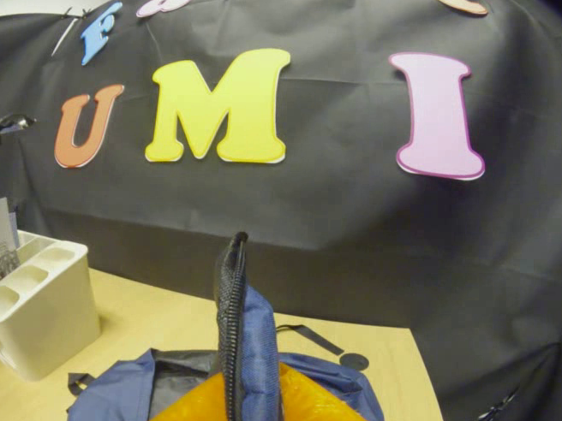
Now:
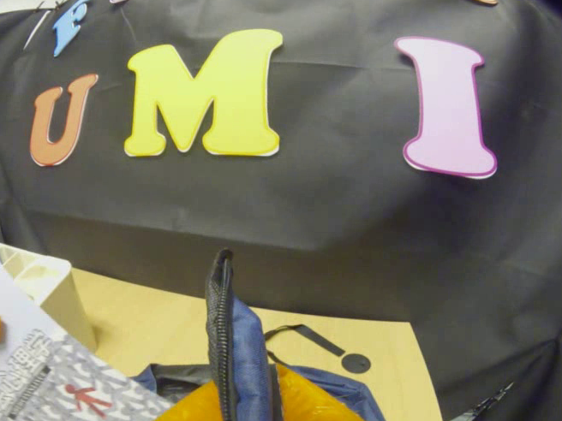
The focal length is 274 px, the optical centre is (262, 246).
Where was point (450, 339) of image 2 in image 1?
[450, 344]
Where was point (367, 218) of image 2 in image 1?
[365, 220]
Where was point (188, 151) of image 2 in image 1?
[203, 158]
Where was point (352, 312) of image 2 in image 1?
[352, 316]
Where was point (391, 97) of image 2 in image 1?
[385, 109]
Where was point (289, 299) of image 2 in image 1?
[290, 300]
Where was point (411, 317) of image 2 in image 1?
[411, 322]
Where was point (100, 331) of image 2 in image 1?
[106, 321]
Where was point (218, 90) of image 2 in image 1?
[233, 103]
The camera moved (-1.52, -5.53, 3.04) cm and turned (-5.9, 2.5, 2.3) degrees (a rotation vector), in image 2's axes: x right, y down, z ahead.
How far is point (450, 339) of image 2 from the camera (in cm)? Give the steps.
Match in image 1: (450, 344)
Lens distortion: too large to triangulate
Depth by eye ~ 46.7 cm
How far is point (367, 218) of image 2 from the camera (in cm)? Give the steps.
Match in image 1: (365, 220)
Lens distortion: too large to triangulate
Depth by eye ~ 43.3 cm
